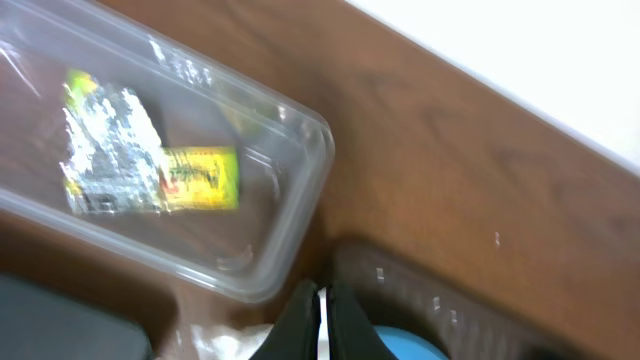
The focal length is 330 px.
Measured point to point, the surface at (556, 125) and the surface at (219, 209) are 466 millimeters apart.
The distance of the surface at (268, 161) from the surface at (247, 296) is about 126 millimeters.
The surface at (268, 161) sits 321 millimeters from the camera.
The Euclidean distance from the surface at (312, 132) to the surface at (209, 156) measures 114 millimeters.
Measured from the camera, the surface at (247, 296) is 280 millimeters away.
